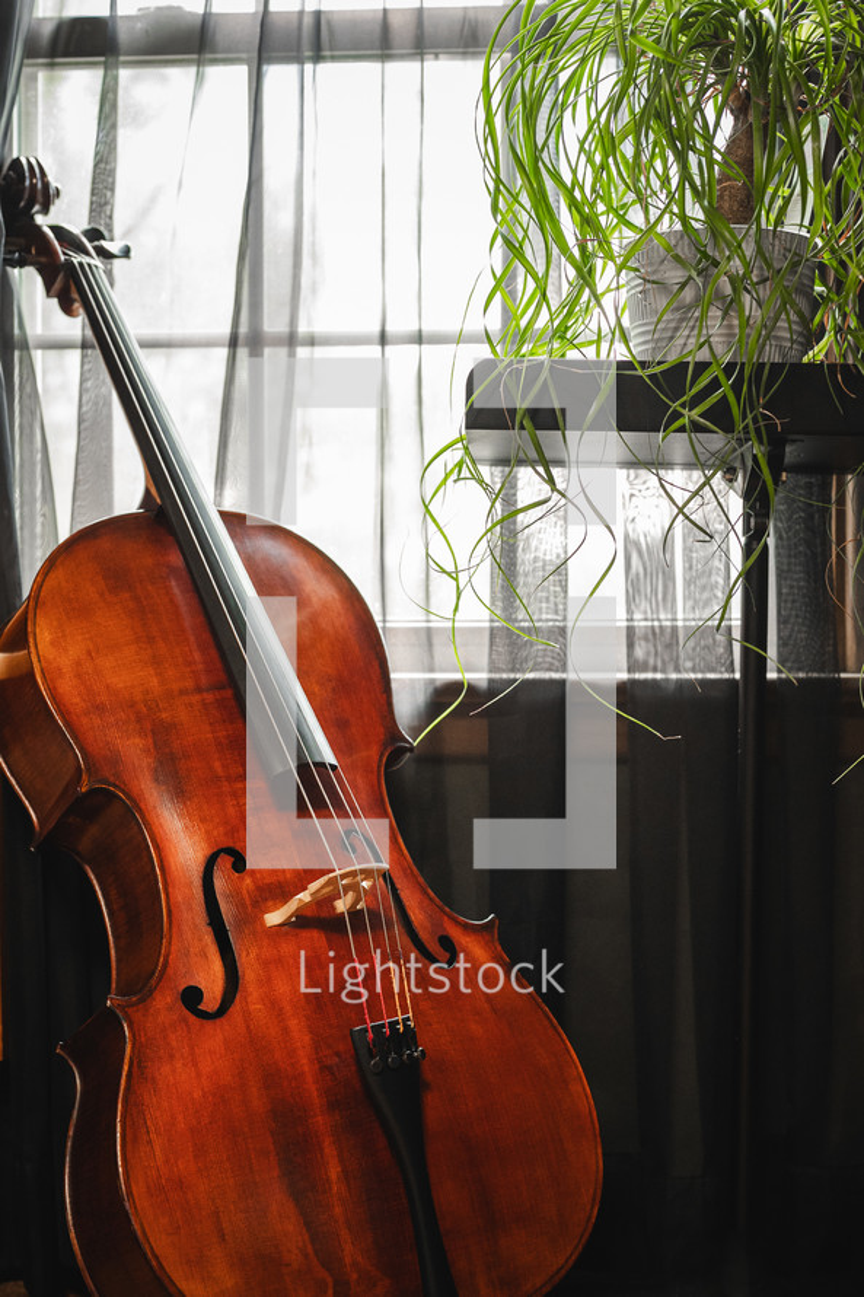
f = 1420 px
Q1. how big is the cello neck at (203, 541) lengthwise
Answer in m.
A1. 0.52 m

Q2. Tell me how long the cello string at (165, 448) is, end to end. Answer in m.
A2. 0.79 m

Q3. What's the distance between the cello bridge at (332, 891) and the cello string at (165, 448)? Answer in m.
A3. 0.47 m

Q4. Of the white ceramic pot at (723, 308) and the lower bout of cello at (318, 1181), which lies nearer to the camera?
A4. the lower bout of cello

